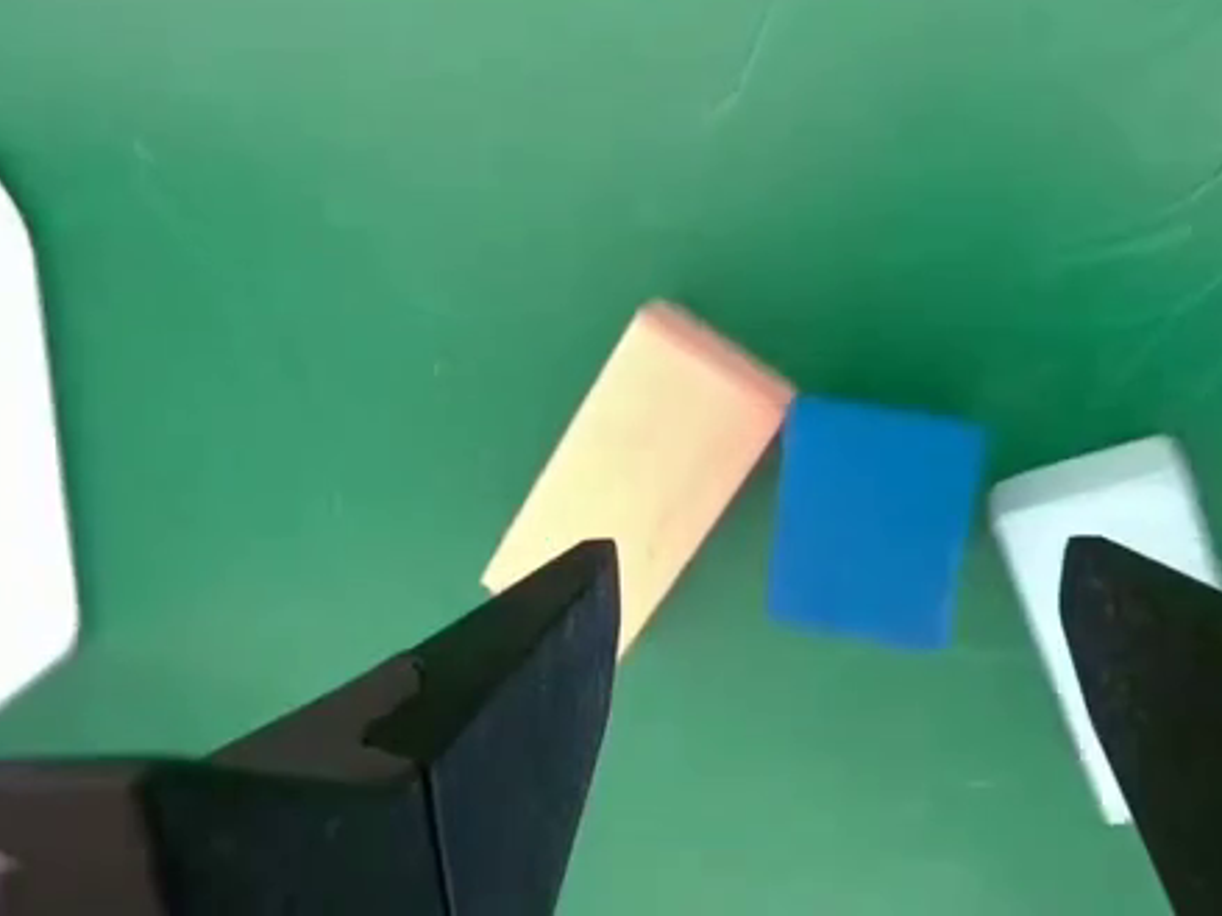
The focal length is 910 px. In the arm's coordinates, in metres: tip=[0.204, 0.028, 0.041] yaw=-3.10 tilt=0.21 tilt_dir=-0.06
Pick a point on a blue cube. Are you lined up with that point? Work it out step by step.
Blue cube: pixel (872, 519)
Where the gripper would land: (860, 483)
Offset right in the picture ≈ 0.003 m
Offset up in the picture ≈ -0.005 m
Picture right, in the arm's axes = (cos(yaw), sin(yaw)) = (cos(-3.10), sin(-3.10)) = (-0.999, -0.042)
Picture up, in the arm's axes = (-sin(yaw), cos(yaw)) = (0.042, -0.999)
Move = offset right × picture right + offset up × picture up = 0.003 × (-0.999, -0.042) + (-0.005) × (0.042, -0.999) = (-0.003, 0.005) m
New position = tip + move = (0.204, 0.028) + (-0.003, 0.005) = (0.201, 0.033) m
Length of the move = √((-0.003)² + 0.005²) = 0.006 m
Lined up (within 0.02 m)? 0.006 < 0.02, so yes
